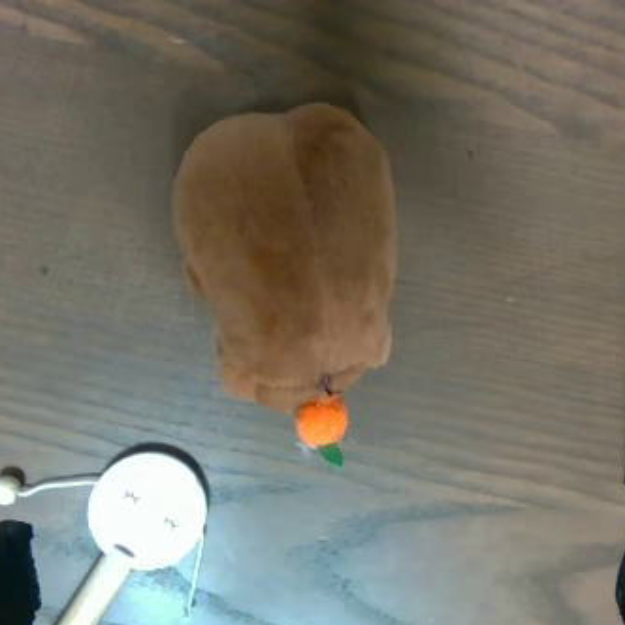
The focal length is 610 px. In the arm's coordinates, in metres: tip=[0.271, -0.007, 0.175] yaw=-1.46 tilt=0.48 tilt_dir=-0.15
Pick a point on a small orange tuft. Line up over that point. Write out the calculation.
Small orange tuft: at (324, 413)
Where the gripper would land: (262, 417)
Error right in the picture ≈ 0.021 m
Error up in the picture ≈ 0.008 m
Picture right, in the arm's axes = (cos(yaw), sin(yaw)) = (cos(-1.46), sin(-1.46)) = (0.111, -0.994)
Picture up, in the arm's axes = (-sin(yaw), cos(yaw)) = (0.994, 0.111)
Move = error right * picture right + error up * picture up = 0.021 * (0.111, -0.994) + 0.008 * (0.994, 0.111) = (0.010, -0.020) m
Target = tip + move = (0.271, -0.007) + (0.010, -0.020) = (0.281, -0.027) m
Length of the move = sqrt(0.010^2 + (-0.020)^2) = 0.022 m
Lined up to begin with (within 0.02 m)? 0.022 >= 0.02, so no
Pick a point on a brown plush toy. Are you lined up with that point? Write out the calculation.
Brown plush toy: at (283, 194)
Where the gripper would land: (262, 417)
Error right in the picture ≈ 0.002 m
Error up in the picture ≈ 0.081 m
Picture right, in the arm's axes = (cos(yaw), sin(yaw)) = (cos(-1.46), sin(-1.46)) = (0.111, -0.994)
Picture up, in the arm's axes = (-sin(yaw), cos(yaw)) = (0.994, 0.111)
Move = error right * picture right + error up * picture up = 0.002 * (0.111, -0.994) + 0.081 * (0.994, 0.111) = (0.081, 0.007) m
Target = tip + move = (0.271, -0.007) + (0.081, 0.007) = (0.352, 0.000) m
Length of the move = sqrt(0.081^2 + 0.007^2) = 0.081 m
Lined up (within 0.02 m)? 0.081 >= 0.02, so no
